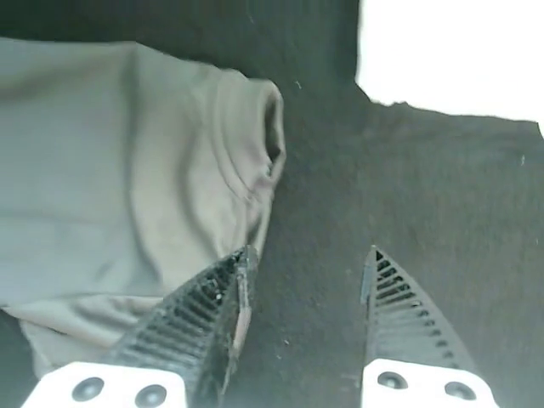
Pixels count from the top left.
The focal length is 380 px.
From where the picture was taken, point <86, 201> is about 9 in away.
The distance between the lens and point <512, 171> is 9 in.
The vector from point <172, 112> to point <518, 279> has a length of 9 in.
distance from point <258, 53> to point <10, 384> is roughly 10 in
The photo places point <10, 384> at a depth of 9 in.
